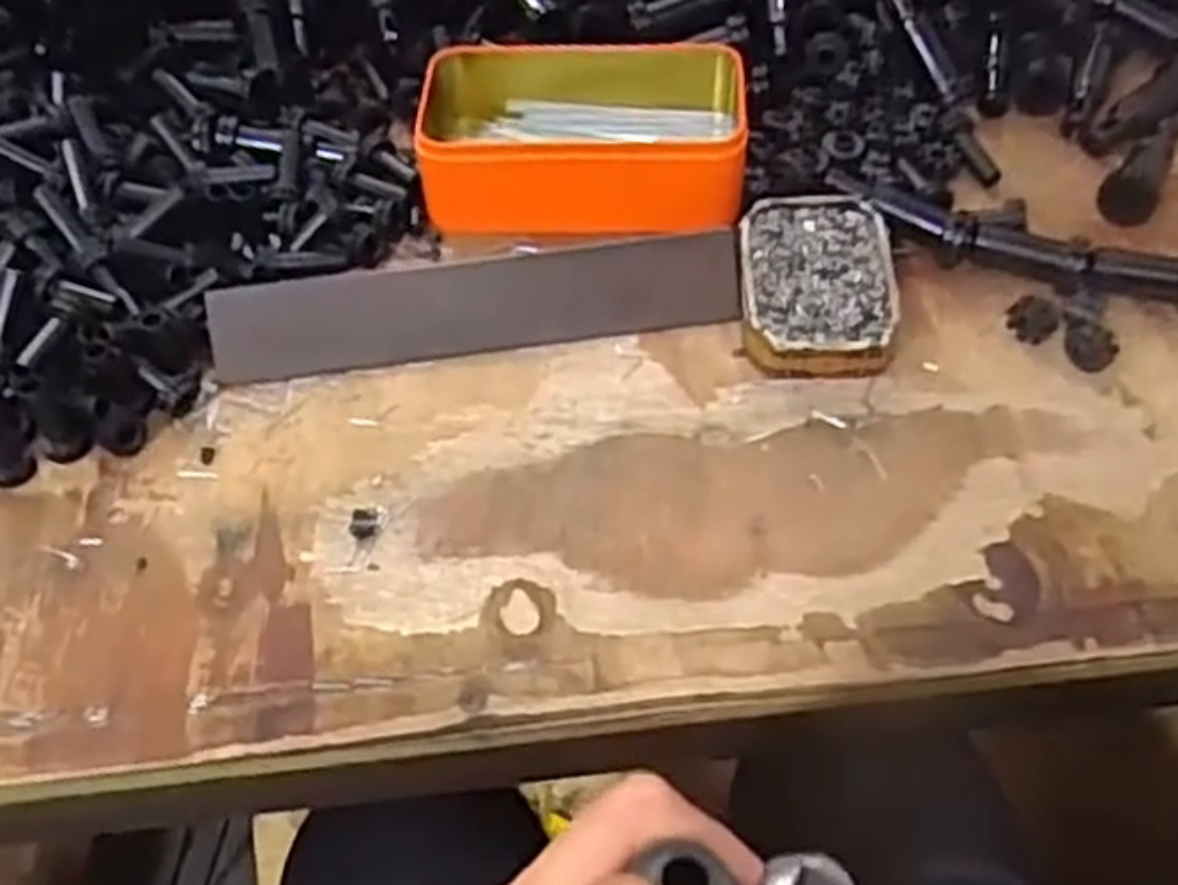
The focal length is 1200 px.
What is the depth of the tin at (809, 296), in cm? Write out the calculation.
Opposite edges: (819, 194), (819, 375)
True span ≈ 7.5 cm
Span in the image = 375 − 194 = 181 px
Depth = focal length × true span / span in the image = 1200 × 7.5 / 181 = 49.7 cm
